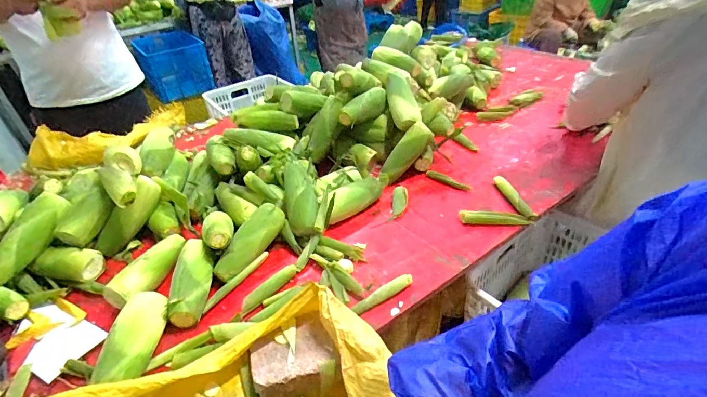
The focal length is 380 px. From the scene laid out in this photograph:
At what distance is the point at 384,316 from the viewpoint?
2.260 feet

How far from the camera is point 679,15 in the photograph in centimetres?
67.2

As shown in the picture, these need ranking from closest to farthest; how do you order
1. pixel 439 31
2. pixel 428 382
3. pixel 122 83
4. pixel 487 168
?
pixel 428 382 → pixel 487 168 → pixel 122 83 → pixel 439 31

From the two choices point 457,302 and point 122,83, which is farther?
point 122,83

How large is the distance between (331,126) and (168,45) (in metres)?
2.018

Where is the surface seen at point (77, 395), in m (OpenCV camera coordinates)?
(-0.374, 0.267, 0.515)

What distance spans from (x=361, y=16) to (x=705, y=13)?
1436 mm

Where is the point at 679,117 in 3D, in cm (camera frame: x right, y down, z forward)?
(67.0, -16.6, 78.1)

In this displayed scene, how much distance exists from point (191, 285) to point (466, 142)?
2.778 ft

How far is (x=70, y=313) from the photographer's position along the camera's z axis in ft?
2.412

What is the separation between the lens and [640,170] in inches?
34.71

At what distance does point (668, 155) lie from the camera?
32.59 inches

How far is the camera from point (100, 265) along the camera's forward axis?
2.647 ft

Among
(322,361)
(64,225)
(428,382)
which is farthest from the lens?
(64,225)

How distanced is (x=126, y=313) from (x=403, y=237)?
54.9 cm

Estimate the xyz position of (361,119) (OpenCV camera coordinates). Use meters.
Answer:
(0.022, -0.214, 1.028)

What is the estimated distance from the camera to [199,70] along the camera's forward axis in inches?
98.57

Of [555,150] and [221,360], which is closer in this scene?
[221,360]

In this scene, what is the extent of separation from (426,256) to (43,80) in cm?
151.0

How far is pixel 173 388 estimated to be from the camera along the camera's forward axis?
1.911 ft

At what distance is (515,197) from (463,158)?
213 mm

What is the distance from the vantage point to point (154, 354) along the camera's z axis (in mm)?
653

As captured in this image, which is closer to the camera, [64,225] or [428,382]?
[428,382]
